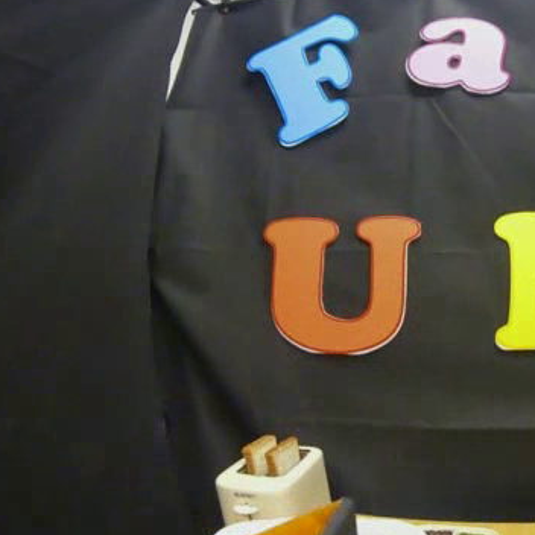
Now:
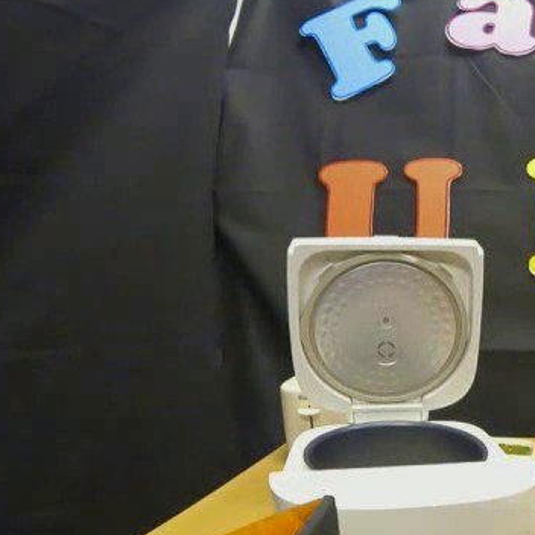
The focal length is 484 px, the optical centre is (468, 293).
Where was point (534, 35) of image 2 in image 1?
[505, 70]
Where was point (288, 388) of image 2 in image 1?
[223, 481]
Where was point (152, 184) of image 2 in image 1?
[85, 243]
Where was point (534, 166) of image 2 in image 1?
[502, 224]
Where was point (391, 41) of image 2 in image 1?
[345, 78]
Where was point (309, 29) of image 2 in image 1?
[257, 64]
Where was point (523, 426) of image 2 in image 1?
[487, 512]
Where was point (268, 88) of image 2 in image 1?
[212, 131]
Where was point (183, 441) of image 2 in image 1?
[131, 514]
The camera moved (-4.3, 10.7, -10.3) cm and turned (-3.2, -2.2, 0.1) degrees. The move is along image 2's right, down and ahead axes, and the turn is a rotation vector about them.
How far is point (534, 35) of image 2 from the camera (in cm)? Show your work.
Same point in image 1: (505, 70)
Lens distortion: too large to triangulate
Depth by eye ~ 98.7 cm
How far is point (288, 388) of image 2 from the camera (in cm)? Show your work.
Same point in image 1: (223, 481)
Lens distortion: too large to triangulate
Depth by eye ~ 67.9 cm
